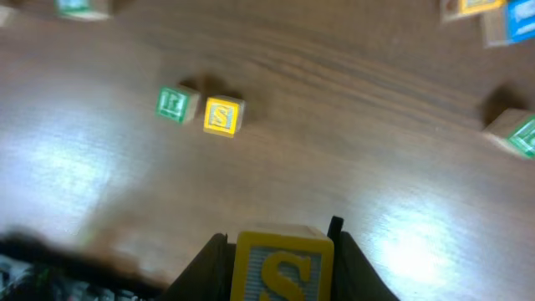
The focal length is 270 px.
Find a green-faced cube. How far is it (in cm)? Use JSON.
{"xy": [179, 99], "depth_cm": 26.3}
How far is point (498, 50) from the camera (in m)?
0.24
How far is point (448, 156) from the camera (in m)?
0.28
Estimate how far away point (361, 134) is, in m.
0.28
